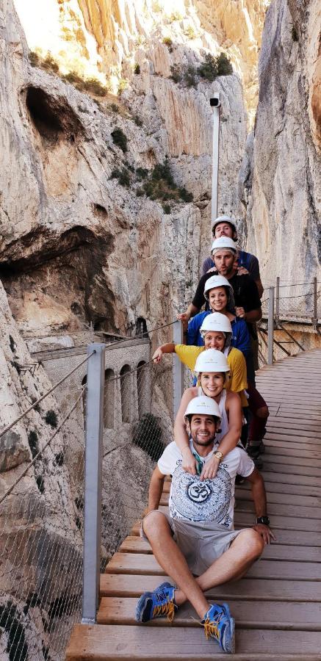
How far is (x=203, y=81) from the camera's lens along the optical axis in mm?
29719

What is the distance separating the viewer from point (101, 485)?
7.68 ft

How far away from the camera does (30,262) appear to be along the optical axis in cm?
2438

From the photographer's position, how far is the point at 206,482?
7.51 ft

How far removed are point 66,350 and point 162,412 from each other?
5936 millimetres

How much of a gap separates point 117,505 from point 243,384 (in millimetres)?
10177

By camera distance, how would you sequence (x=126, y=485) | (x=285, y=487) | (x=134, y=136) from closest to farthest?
(x=285, y=487) < (x=126, y=485) < (x=134, y=136)

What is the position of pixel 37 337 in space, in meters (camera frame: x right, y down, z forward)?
(-6.25, 0.35, 22.36)

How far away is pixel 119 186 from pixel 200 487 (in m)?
25.9

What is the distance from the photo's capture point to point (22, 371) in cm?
1210

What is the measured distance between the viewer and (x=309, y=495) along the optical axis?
348 centimetres

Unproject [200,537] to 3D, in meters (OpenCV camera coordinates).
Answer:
(0.21, 1.06, 2.25)

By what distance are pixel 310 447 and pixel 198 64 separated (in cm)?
3248

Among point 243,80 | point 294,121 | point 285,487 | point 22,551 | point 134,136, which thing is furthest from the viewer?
point 243,80

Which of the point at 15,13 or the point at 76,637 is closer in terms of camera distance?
the point at 76,637

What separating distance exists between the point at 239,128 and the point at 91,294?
1483 centimetres

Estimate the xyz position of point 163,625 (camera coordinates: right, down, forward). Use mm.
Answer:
(14, 1390, 2082)

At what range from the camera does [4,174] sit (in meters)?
20.7

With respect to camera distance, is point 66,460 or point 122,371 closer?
point 66,460

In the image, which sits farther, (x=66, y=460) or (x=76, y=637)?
(x=66, y=460)

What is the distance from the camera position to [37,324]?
77.3 feet

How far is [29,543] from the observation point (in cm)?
823

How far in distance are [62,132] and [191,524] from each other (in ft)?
86.0
